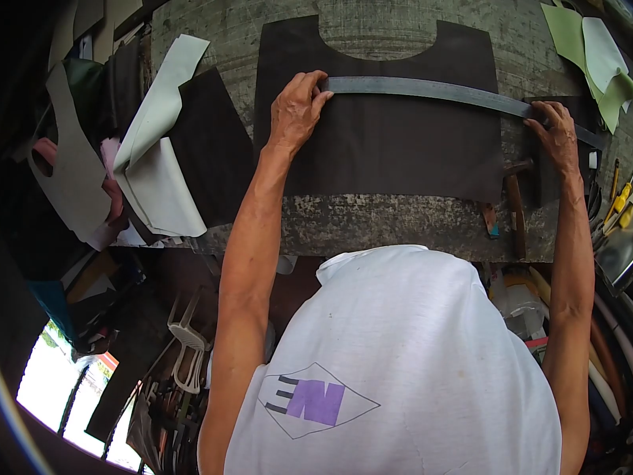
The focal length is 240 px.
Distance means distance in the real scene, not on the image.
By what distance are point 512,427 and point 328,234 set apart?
45.4 centimetres

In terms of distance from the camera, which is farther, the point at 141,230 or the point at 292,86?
the point at 141,230

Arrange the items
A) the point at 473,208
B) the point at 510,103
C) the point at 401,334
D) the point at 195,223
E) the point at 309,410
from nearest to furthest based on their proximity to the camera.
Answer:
1. the point at 309,410
2. the point at 401,334
3. the point at 510,103
4. the point at 473,208
5. the point at 195,223

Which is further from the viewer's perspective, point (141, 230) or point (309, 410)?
point (141, 230)

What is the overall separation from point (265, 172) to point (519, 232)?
0.497 meters

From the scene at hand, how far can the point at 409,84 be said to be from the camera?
30.5 cm

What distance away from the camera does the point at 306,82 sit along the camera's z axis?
0.293 m

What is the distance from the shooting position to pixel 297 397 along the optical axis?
19.0 cm

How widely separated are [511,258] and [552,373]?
0.342 m

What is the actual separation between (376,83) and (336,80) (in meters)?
0.065

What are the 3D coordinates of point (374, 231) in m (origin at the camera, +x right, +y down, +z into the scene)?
(0.115, -0.013, 0.479)

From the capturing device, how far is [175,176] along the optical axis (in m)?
0.464

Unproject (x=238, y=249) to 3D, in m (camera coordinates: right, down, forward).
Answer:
(-0.103, 0.015, 0.312)

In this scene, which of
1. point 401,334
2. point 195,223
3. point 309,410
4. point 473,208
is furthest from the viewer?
point 195,223

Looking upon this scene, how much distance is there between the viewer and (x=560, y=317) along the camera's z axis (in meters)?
0.201

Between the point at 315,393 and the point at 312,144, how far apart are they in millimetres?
375

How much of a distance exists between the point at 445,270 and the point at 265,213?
0.257 m

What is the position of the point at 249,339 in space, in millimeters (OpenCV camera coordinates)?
(-80, 116, 257)

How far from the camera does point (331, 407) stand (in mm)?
172

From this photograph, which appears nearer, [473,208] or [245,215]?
[245,215]

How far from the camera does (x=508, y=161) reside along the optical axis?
328 mm

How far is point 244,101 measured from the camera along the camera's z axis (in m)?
0.376

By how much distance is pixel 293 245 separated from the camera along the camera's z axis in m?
0.535
